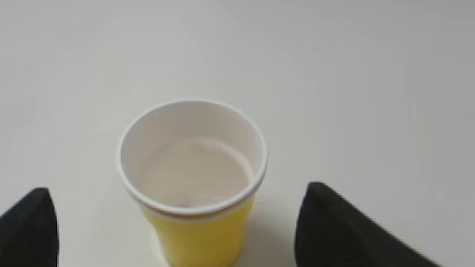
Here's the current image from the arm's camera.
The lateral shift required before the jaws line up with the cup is 0.4 inches to the right.
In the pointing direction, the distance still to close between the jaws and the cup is 4.9 inches.
